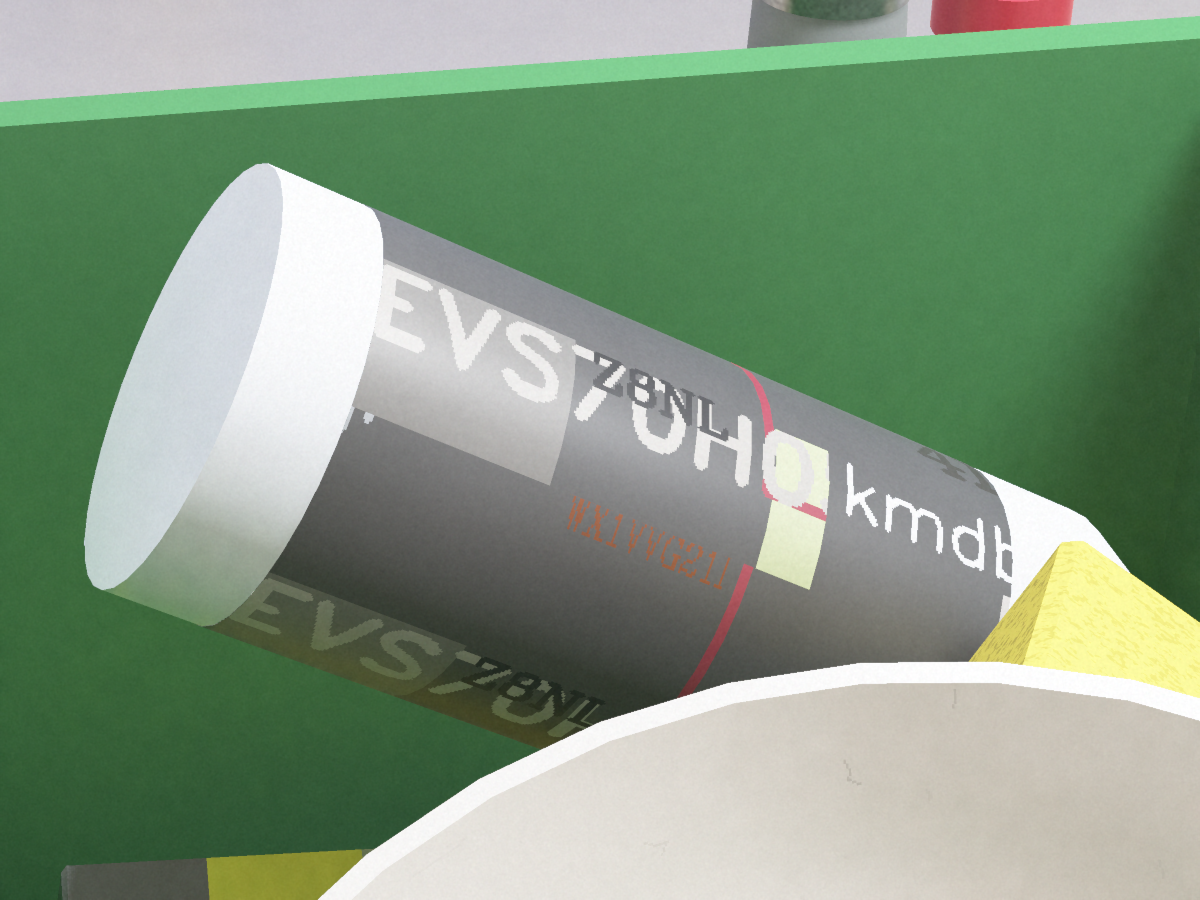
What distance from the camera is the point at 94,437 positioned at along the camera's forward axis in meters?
0.501

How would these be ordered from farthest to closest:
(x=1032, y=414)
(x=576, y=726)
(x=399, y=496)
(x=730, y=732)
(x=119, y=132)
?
1. (x=1032, y=414)
2. (x=119, y=132)
3. (x=576, y=726)
4. (x=399, y=496)
5. (x=730, y=732)

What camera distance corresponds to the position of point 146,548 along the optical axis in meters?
0.385

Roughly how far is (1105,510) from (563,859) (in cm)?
23.9

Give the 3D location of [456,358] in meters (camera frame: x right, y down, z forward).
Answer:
(-0.019, -0.012, 0.387)

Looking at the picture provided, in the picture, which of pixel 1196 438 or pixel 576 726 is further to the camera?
pixel 1196 438

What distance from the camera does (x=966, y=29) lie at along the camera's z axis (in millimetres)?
615

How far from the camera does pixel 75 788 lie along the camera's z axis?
0.540m

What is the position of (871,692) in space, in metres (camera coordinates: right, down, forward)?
(0.032, 0.029, 0.347)

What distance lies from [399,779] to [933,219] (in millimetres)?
148

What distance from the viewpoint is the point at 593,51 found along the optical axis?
3.012 m

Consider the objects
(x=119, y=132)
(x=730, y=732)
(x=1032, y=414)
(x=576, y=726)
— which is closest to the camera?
(x=730, y=732)

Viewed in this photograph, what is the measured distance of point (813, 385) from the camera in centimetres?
53.0

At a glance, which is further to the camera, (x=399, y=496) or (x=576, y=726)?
(x=576, y=726)

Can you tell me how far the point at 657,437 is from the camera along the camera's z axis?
39.9cm

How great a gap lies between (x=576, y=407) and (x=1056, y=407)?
0.574 feet

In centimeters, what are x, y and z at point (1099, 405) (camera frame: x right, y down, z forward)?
(9.4, -0.8, 54.7)

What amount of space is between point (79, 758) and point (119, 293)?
9.8 cm

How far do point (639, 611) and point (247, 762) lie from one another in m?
0.169

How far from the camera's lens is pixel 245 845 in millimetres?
557

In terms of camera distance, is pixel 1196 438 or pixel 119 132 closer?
pixel 119 132

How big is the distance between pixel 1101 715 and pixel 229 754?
24.0 cm

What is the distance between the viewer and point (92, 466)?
50.4cm
